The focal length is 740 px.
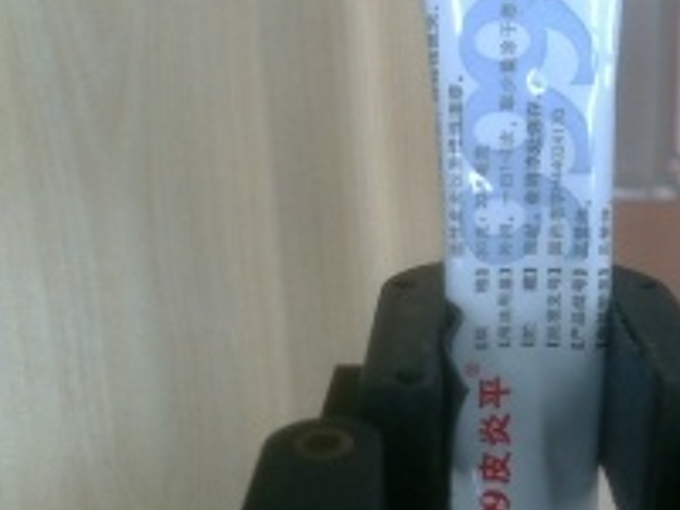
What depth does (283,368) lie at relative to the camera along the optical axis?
25.4 centimetres

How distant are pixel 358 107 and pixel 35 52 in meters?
0.103

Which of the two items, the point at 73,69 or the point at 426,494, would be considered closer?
the point at 426,494

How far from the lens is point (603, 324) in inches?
3.19

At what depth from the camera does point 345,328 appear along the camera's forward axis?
251 mm

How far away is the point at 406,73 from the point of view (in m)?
0.237

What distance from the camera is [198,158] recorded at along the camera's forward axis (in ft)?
0.820

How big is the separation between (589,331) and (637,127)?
65mm

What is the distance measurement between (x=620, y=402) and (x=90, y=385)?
8.59 inches

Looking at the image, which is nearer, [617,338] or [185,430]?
[617,338]

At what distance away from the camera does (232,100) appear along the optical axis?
0.808ft

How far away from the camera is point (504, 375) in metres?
0.081

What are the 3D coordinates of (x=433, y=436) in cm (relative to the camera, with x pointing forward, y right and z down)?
(7.2, 0.9, 1.8)

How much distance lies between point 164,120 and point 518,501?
7.76 inches

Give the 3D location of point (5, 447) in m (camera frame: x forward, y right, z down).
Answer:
(0.268, -0.113, 0.066)

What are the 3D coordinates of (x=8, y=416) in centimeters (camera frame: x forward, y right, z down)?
(26.7, -11.1, 5.5)

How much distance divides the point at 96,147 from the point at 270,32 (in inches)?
2.66

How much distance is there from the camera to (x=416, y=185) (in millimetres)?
242

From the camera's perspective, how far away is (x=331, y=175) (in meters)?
0.245

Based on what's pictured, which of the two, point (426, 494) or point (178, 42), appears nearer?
point (426, 494)
